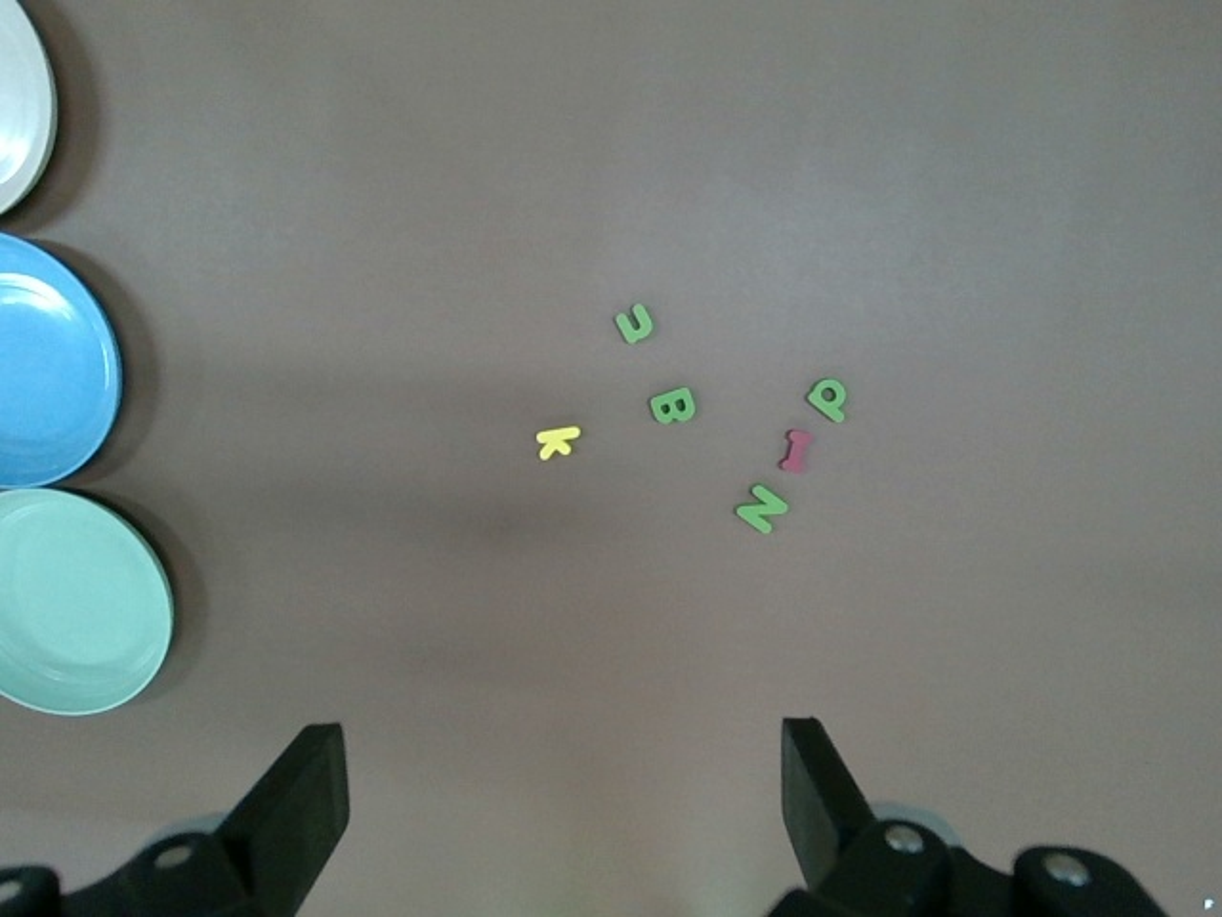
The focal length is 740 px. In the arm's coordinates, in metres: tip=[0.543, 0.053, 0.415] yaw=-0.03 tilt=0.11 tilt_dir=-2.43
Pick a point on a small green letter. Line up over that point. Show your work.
Small green letter: at (673, 405)
Where the gripper would land: (638, 437)
Error right in the image ≈ 0.026 m
Error up in the image ≈ 0.025 m
Image right, in the arm's axes = (cos(yaw), sin(yaw)) = (cos(-0.03), sin(-0.03)) = (1.000, -0.030)
Image up, in the arm's axes = (-sin(yaw), cos(yaw)) = (0.030, 1.000)
Move = error right · image right + error up · image up = 0.026 · (1.000, -0.030) + 0.025 · (0.030, 1.000) = (0.027, 0.024) m
Target = tip + move = (0.543, 0.053) + (0.027, 0.024) = (0.570, 0.077) m
Length of the move = √(0.027² + 0.024²) = 0.036 m
Lined up before moving (within 0.02 m)? 0.036 ≥ 0.02, so no
